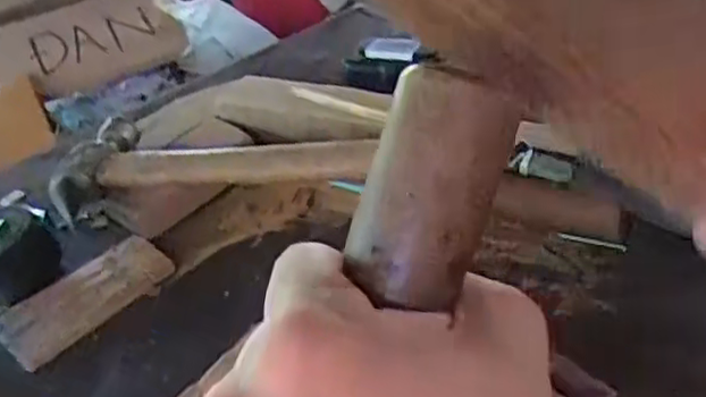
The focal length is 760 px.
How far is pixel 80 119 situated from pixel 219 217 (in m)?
0.326

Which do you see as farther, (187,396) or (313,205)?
(313,205)

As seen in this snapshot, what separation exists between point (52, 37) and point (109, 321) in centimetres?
44.7

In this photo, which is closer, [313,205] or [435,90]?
[435,90]

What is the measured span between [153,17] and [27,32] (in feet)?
0.424

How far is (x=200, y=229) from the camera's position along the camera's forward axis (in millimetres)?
557

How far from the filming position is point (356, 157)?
20.02 inches

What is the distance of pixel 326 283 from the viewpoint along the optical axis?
0.579 feet

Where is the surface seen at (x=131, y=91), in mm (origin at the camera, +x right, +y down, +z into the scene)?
(-233, -113, 814)

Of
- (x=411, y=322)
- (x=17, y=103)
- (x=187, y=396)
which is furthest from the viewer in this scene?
(x=17, y=103)

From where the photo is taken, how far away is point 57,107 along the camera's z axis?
810 mm

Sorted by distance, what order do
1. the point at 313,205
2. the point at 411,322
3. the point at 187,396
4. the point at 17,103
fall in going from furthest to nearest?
the point at 17,103 > the point at 313,205 > the point at 187,396 > the point at 411,322

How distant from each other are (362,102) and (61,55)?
0.434m

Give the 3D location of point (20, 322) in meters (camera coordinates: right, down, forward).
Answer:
(-0.211, 0.079, 0.495)

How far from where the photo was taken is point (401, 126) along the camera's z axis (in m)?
0.185

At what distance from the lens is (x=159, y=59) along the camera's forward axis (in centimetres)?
82.6

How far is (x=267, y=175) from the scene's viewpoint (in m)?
0.514

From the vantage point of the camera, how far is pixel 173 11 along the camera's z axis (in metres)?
0.824

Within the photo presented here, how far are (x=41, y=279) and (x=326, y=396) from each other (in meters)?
0.417

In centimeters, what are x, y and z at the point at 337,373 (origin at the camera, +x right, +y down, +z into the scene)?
(-0.3, 3.7, 16.1)

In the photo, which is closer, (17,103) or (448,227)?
(448,227)

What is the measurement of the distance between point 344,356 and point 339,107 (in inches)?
15.64

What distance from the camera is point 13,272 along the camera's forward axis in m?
0.508
